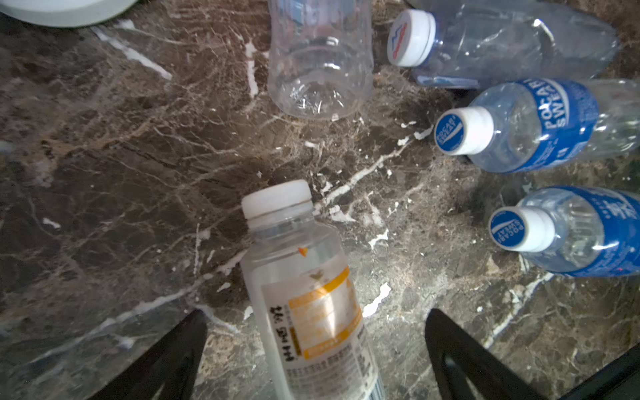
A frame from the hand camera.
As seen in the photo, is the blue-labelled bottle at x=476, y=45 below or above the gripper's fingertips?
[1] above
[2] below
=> [1]
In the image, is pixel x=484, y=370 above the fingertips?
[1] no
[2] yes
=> [1]
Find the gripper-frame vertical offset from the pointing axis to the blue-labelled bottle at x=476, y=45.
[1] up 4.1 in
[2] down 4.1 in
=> [1]
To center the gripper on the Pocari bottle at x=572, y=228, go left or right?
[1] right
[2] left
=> [1]
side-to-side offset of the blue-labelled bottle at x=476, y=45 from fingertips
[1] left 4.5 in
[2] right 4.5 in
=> [2]
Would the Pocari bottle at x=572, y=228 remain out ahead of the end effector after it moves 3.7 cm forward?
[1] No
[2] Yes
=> [2]
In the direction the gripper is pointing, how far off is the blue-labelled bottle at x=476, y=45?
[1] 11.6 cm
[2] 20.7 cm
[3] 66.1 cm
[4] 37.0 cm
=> [1]
